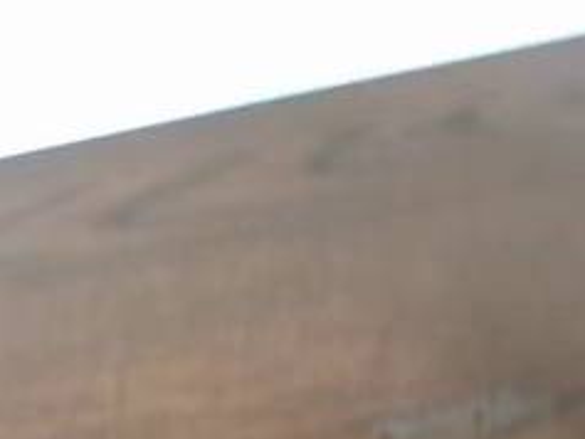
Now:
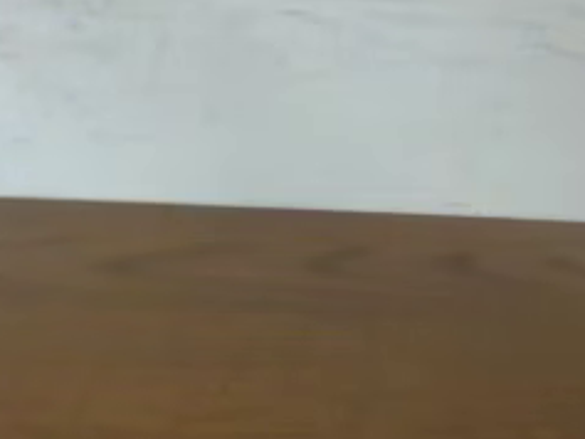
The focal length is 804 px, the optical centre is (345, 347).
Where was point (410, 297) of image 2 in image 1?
[418, 184]
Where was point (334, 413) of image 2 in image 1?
[361, 351]
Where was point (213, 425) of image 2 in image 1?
[248, 392]
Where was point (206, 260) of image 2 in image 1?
[203, 187]
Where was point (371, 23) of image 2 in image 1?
out of view
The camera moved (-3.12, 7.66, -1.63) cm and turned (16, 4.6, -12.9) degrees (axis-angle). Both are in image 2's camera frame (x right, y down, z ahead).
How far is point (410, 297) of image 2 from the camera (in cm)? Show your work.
In image 1: (418, 184)
Lens distortion: small
Corrected for the turn = (418, 184) rotated by (-16, -4.6, 12.9) degrees = (362, 422)
Parallax in y = 422 - 297 = 125 px
Pixels from centre = 422 - 347 = 75 px
Depth = (focal length * move down - pixels from centre * move ahead) / parallax = (804 * 7.66 - 75 * (-1.63)) / 125 = (6158.64 - (-122.25)) / 125 = 6280.89 / 125 = 50.2 cm
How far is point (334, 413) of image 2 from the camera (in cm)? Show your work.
In image 1: (361, 351)
Lens distortion: small
Corrected for the turn = (361, 351) rotated by (-16, -4.6, 12.9) degrees = (268, 576)
Parallax in y = 576 - 413 = 163 px
Pixels from centre = 576 - 347 = 229 px
Depth = (focal length * move down - pixels from centre * move ahead) / parallax = (804 * 7.66 - 229 * (-1.63)) / 163 = (6158.64 - (-373.27)) / 163 = 6531.91 / 163 = 40.1 cm
